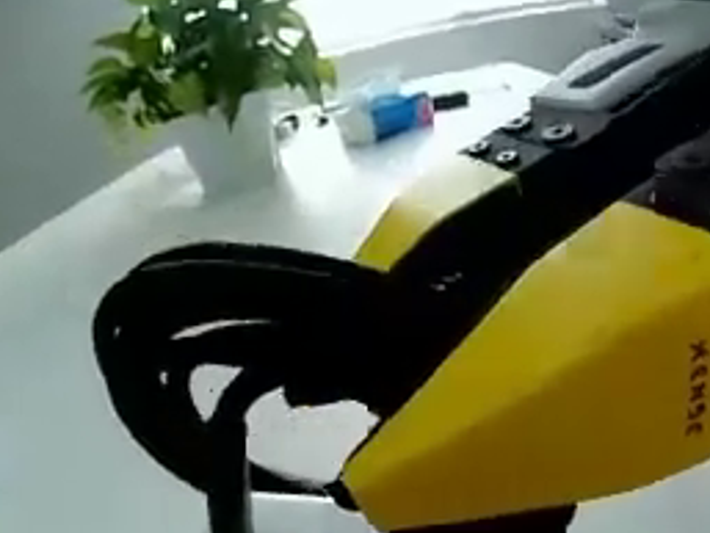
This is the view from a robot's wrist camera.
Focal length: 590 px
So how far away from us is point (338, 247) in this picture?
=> From the lens, point (338, 247) is about 49.8cm away.
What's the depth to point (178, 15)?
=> Point (178, 15) sits 75.5cm from the camera.
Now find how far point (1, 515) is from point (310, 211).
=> Measured point to point, point (310, 211) and point (1, 515) are 44.4cm apart.
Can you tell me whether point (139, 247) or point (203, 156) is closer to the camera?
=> From the camera's viewpoint, the closer of point (139, 247) and point (203, 156) is point (139, 247).
